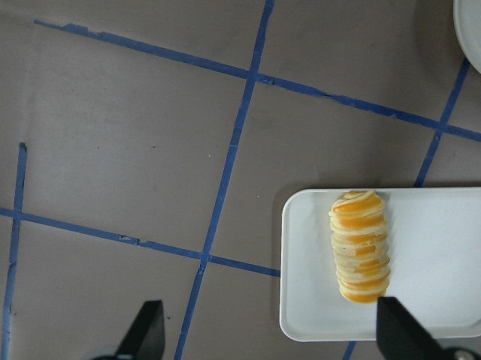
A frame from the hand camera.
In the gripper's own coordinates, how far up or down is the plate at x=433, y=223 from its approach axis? 0.029 metres down
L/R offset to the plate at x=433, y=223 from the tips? 0.232 metres to the right
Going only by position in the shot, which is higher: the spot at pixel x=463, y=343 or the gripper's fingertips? the gripper's fingertips
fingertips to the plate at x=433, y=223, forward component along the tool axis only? 0.286 metres
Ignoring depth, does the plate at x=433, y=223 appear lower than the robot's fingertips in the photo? no
